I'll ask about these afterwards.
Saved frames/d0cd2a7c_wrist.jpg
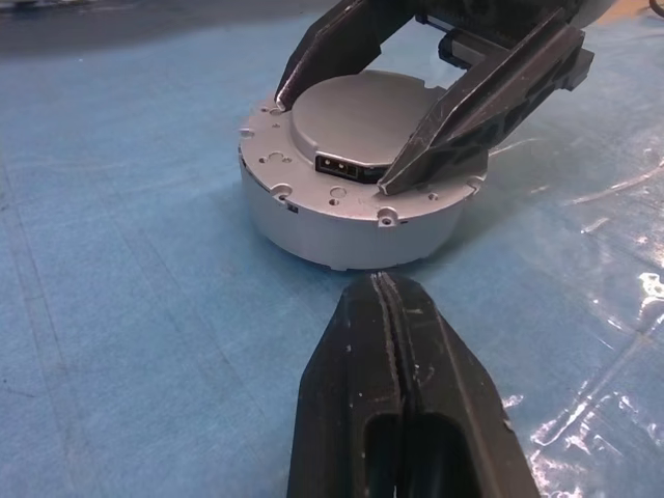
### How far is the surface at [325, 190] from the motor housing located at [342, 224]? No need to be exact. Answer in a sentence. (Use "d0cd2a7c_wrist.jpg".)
The distance separating the surface at [325, 190] and the motor housing located at [342, 224] is roughly 14 millimeters.

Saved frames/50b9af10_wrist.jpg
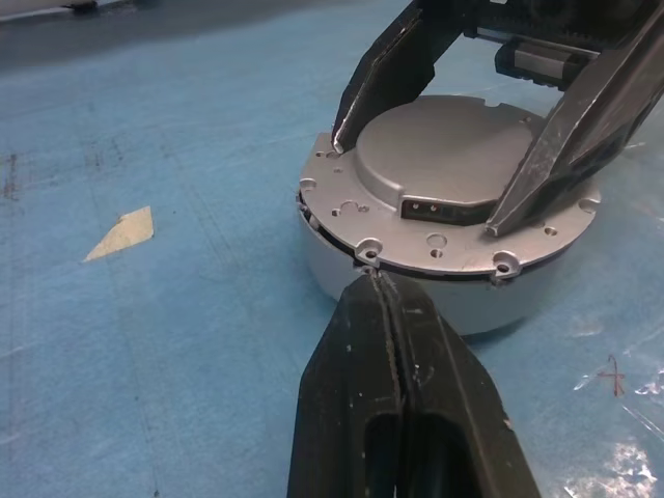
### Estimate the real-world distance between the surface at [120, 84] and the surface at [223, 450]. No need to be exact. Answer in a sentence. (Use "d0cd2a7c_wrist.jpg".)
The Euclidean distance from the surface at [120, 84] to the surface at [223, 450] measures 288 millimeters.

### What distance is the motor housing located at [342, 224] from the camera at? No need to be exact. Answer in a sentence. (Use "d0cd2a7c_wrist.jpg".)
By my estimate, the motor housing located at [342, 224] is 125 millimeters from the camera.

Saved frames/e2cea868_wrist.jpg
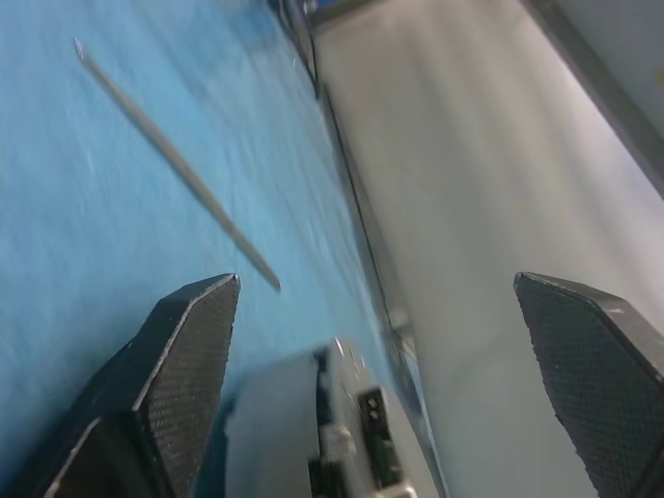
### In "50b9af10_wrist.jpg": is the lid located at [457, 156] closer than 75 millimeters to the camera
No

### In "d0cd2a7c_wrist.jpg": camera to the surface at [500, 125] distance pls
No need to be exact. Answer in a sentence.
The distance between the lens and the surface at [500, 125] is 124 millimeters.

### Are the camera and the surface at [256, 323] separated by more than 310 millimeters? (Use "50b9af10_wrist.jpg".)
No

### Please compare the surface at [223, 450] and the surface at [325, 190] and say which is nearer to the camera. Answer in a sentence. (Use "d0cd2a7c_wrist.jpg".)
In the depth comparison of the surface at [223, 450] and the surface at [325, 190], the closer one is the surface at [223, 450].

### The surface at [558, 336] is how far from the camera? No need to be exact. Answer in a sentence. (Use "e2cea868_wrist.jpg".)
The surface at [558, 336] has a depth from the camera of 85 millimeters.

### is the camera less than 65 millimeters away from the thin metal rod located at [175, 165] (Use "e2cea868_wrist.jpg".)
No

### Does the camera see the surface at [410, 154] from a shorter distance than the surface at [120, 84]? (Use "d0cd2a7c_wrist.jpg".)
Yes

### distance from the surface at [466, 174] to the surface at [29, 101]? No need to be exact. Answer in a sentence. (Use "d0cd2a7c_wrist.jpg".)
The Euclidean distance from the surface at [466, 174] to the surface at [29, 101] measures 292 millimeters.

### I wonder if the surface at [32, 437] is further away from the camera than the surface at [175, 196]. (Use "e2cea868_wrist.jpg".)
No

